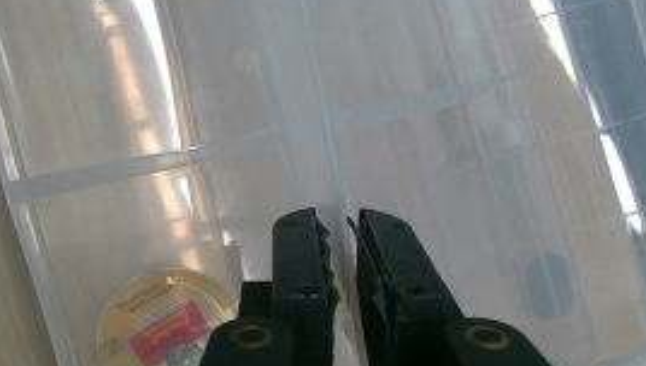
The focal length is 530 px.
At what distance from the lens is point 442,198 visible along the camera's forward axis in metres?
0.332

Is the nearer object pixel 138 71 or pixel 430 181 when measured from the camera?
pixel 138 71

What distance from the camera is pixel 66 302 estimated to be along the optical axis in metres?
0.252

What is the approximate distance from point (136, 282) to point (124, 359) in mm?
40

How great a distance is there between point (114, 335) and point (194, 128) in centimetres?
11.8

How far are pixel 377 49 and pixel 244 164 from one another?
0.363 ft

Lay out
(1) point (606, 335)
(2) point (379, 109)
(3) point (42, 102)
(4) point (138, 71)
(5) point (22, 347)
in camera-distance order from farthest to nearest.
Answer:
1. (1) point (606, 335)
2. (2) point (379, 109)
3. (4) point (138, 71)
4. (3) point (42, 102)
5. (5) point (22, 347)

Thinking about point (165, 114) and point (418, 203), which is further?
point (418, 203)

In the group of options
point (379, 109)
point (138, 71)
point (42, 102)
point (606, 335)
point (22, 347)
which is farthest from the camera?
point (606, 335)

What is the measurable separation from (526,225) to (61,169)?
11.33 inches

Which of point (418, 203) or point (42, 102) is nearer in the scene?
point (42, 102)

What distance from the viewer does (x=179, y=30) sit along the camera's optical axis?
29.6 cm

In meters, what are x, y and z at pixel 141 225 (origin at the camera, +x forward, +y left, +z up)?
(0.272, 0.097, -0.023)

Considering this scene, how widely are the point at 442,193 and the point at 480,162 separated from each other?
36 mm

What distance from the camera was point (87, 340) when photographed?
0.831 ft

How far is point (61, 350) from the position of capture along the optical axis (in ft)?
0.812

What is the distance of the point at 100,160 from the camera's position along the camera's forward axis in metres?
0.269

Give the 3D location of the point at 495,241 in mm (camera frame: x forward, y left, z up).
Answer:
(347, -112, -39)

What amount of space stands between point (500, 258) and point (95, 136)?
0.848ft

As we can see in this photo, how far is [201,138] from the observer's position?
0.945ft

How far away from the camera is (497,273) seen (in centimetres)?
34.6

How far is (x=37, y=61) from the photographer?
0.266 metres

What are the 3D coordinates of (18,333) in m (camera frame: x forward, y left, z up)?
(0.242, 0.149, -0.073)
